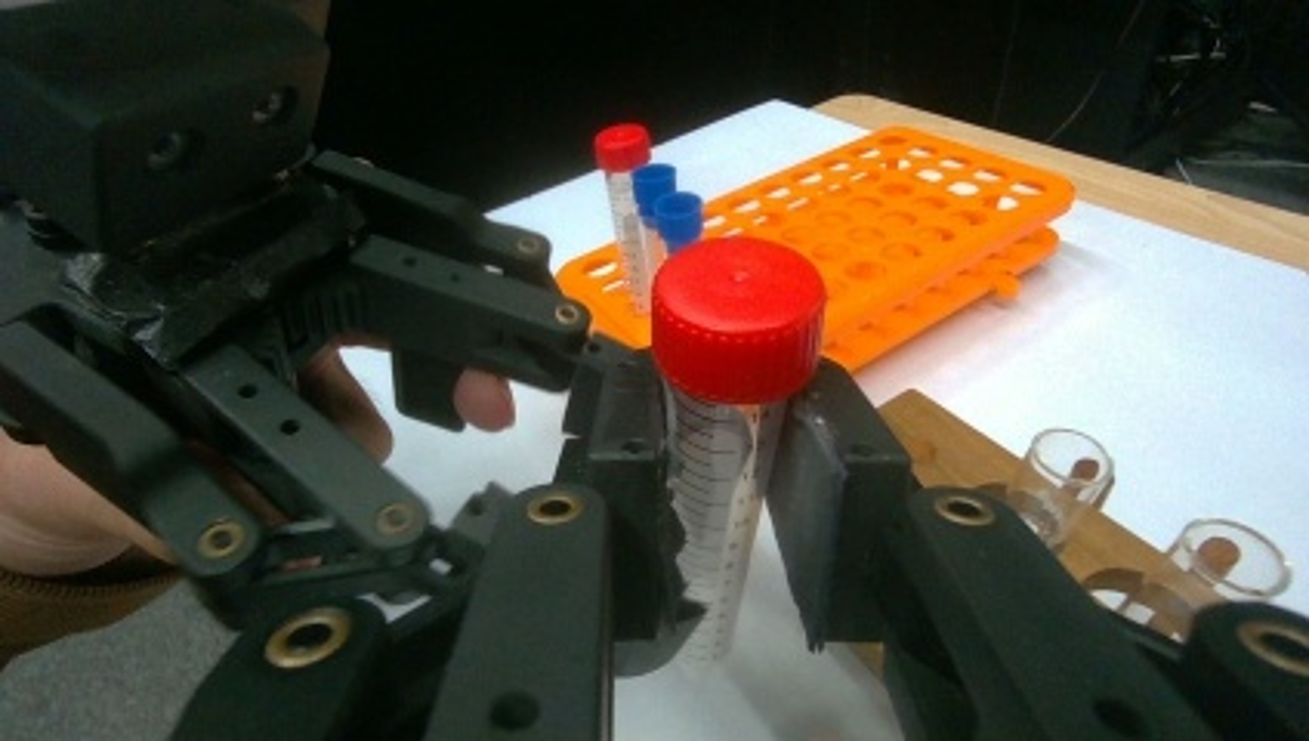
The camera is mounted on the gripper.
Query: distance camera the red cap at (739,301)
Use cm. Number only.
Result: 6.8
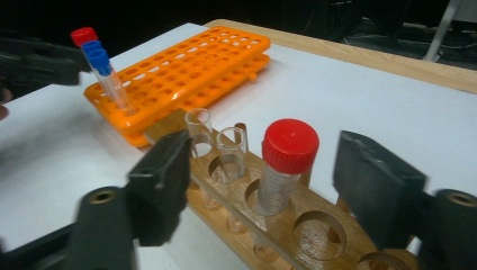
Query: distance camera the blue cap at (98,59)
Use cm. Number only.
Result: 21.0
